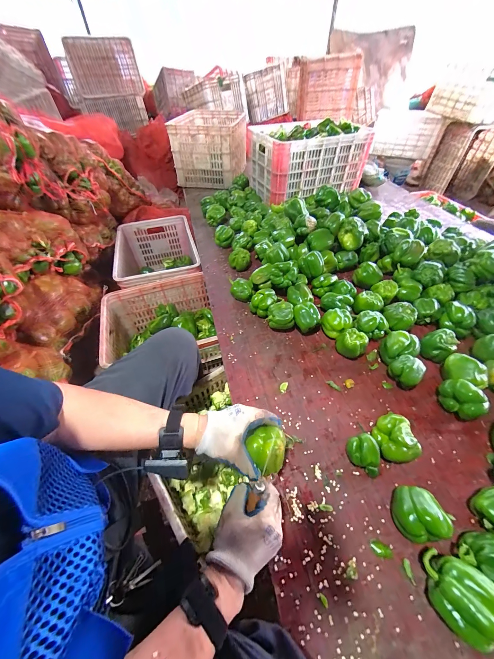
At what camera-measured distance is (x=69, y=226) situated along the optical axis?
880 millimetres

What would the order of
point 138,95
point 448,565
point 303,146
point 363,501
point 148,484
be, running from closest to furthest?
point 448,565 < point 363,501 < point 148,484 < point 303,146 < point 138,95

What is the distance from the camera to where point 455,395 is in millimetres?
526

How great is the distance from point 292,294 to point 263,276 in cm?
11.1

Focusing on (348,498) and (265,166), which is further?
(265,166)

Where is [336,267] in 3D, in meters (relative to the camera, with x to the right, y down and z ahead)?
(0.299, -0.208, 0.821)

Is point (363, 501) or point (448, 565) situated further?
point (363, 501)

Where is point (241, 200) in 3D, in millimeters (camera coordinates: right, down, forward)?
(-26, -593, 1125)

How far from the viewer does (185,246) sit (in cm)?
137.9

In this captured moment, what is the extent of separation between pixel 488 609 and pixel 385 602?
12.6 cm

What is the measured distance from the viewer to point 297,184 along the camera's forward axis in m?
1.08

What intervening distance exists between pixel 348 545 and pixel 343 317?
46.6 cm

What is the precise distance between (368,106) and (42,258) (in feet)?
8.62

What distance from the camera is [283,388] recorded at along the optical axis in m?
0.59

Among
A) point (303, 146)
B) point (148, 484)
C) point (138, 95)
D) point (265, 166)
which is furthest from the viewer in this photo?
point (138, 95)

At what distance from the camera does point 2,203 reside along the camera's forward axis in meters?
0.75

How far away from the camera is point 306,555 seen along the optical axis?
0.40m

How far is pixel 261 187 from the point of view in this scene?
3.882 ft

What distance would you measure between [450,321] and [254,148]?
1.04m

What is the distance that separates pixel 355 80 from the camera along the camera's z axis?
1.21 meters

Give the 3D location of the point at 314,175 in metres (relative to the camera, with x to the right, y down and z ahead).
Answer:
(0.296, -0.673, 1.074)

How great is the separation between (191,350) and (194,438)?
198 millimetres

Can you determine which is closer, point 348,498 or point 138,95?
point 348,498
